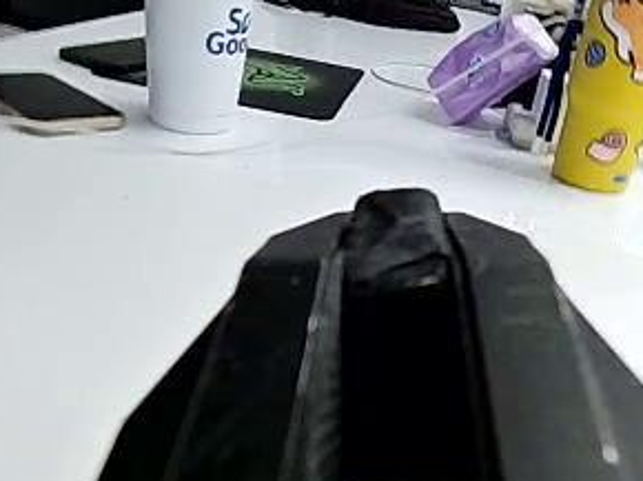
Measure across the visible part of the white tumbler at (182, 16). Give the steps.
True size ≈ 7.7 cm
Opposite edges: (145, 12), (249, 25)
Size in the image = sqrt((249 - 145)^2 + (25 - 12)^2) = 105 px
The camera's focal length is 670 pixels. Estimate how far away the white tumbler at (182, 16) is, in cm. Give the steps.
Depth = focal length * true size / size in the image = 670 * 7.7 / 105 = 49.1 cm
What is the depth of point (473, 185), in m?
0.522
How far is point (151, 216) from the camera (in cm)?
37.5
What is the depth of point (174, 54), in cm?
50.9
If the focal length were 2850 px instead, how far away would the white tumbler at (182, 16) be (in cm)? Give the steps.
Depth = focal length * true size / size in the image = 2850 * 7.7 / 105 = 209.0 cm
